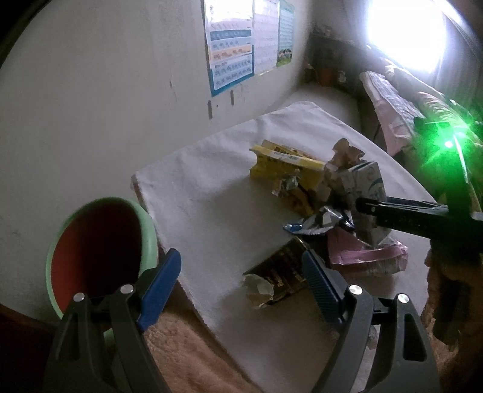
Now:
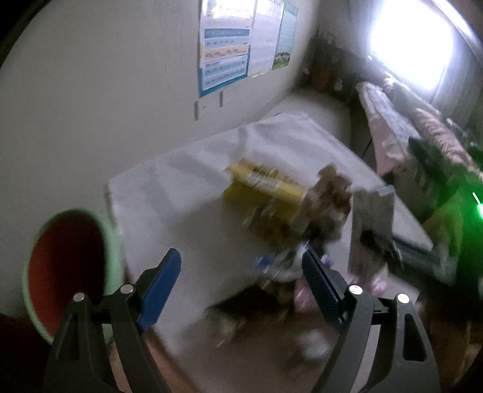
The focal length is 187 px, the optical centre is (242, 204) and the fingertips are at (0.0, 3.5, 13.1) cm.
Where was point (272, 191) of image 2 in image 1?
[295, 161]
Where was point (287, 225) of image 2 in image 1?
[312, 194]
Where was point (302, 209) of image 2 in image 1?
[323, 180]
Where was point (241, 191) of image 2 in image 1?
[266, 167]
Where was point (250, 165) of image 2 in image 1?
[271, 145]
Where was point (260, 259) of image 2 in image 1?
[291, 225]
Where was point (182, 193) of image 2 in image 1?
[209, 176]
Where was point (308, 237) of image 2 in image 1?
[331, 203]
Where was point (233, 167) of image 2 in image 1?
[257, 147]
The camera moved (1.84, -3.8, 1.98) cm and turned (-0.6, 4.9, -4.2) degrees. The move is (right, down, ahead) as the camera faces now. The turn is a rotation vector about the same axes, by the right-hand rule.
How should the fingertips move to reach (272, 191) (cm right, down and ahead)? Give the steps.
Match in image 1: (295, 161)
Lens distortion: small
Without the rotation = (295, 161) rotated by (0.6, -4.9, 4.2) degrees = (281, 163)
Shift in y = 163 - 191 = -28 px
Pixels from centre = 163 - 204 = -41 px
Depth = (focal length * move down - pixels from centre * move ahead) / shift = (187 * (-3.8) - (-41) * 1.98) / (-28) = (-710.6 - (-81.18)) / (-28) = -629.42 / (-28) = 22.5 cm
Right of the camera ≈ 3.8 cm
Down from the camera ≈ -1.7 cm
Offset = (right, down, depth) - fingertips = (3.8, -1.7, 22.5) - (0.0, 3.5, 13.1) = (3.8, -5.2, 9.4) cm
Between the fingers? no
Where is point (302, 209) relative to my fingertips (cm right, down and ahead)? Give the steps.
Match in image 1: (323, 180)
Lens distortion: too large to triangulate
Depth by eye ≈ 24.6 cm
Right of the camera ≈ 8.3 cm
Down from the camera ≈ 0.7 cm
Offset = (right, down, depth) - fingertips = (8.3, 0.7, 24.6) - (0.0, 3.5, 13.1) = (8.3, -2.8, 11.5) cm
Between the fingers? no
